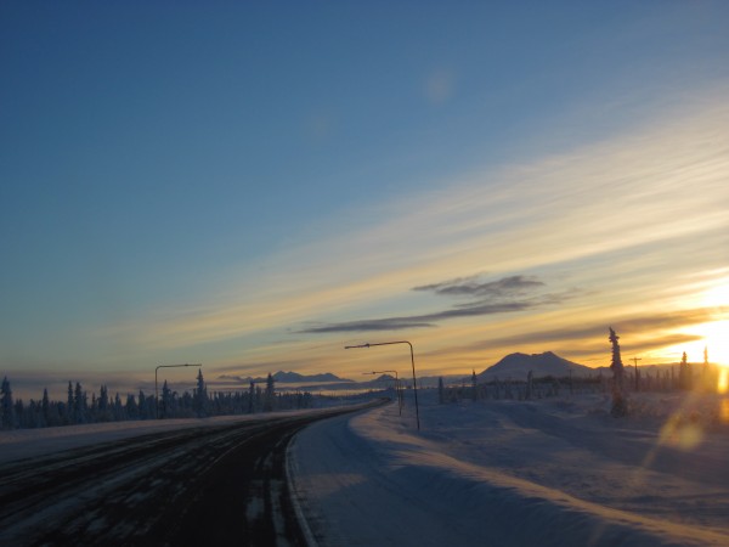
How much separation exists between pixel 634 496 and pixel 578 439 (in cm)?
3160

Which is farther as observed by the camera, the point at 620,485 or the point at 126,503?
the point at 620,485

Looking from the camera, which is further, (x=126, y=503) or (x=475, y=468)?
(x=475, y=468)

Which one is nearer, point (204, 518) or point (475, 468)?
point (204, 518)

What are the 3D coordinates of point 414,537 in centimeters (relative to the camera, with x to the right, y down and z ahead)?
(100, 525, 1210)

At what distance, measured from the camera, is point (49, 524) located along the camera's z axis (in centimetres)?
1286

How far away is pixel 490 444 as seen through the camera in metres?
43.6

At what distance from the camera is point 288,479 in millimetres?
20453

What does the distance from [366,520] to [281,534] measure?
7.77 feet

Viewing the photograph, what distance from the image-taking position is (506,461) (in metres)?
32.6

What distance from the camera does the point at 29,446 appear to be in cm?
3344

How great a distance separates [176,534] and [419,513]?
5.73 metres

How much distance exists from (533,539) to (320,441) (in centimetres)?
2876

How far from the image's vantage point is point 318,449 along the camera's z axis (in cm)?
3372

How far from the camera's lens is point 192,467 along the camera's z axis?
23734 mm

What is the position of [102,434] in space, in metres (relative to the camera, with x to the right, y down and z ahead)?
(-19.35, 11.90, 45.03)

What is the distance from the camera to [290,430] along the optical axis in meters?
50.9

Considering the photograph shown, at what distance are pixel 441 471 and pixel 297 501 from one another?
240 inches

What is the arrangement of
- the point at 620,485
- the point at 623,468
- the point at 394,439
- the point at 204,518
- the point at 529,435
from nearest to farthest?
1. the point at 204,518
2. the point at 620,485
3. the point at 623,468
4. the point at 394,439
5. the point at 529,435

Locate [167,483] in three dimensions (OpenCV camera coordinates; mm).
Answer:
(-6238, 6622, 19250)

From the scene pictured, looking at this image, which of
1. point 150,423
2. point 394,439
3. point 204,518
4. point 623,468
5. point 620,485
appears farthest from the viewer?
point 150,423

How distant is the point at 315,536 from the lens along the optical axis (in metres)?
11.8

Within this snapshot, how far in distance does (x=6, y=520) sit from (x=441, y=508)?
9.86 metres
